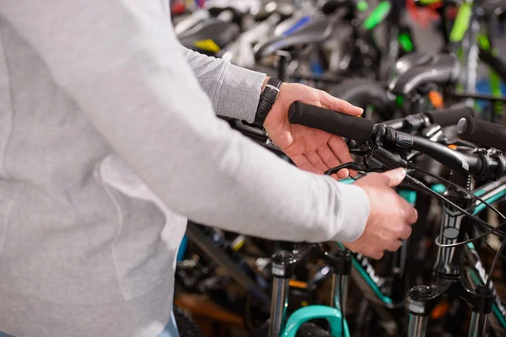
Width-wise, the wristwatch comes in at 23 mm.
The black handlebar grip at (331, 121) measures 29 mm across.
Along the camera's viewing axis, the brake lever at (357, 167) is 1173 mm out.
The longest side of the black handlebar grip at (331, 121) is approximately 119 mm.
